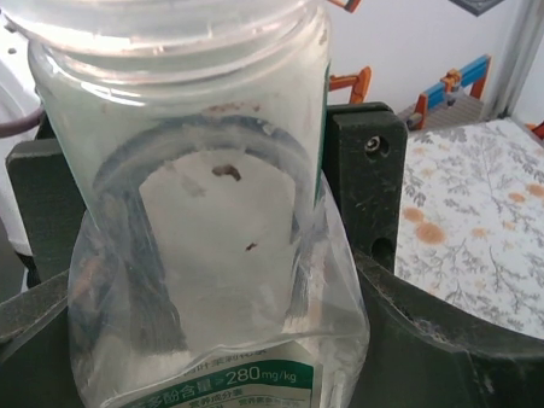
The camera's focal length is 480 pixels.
Looking at this photo, what's the depth of the spot at pixel (118,81)? I need it in cm. No need to be exact. Just the number.
Answer: 7
The spot at pixel (507,348) and the spot at pixel (469,208): how much farther off is the second one? I need it in cm. No need to be exact. Just the number.
Answer: 66
What distance is the spot at pixel (111,16) from the camera at? I need it in cm. No need to be exact. Just the number.
Answer: 7
Which of the spot at pixel (460,365) and the spot at pixel (4,159) is at the front, depth-wise?
Answer: spot at pixel (460,365)
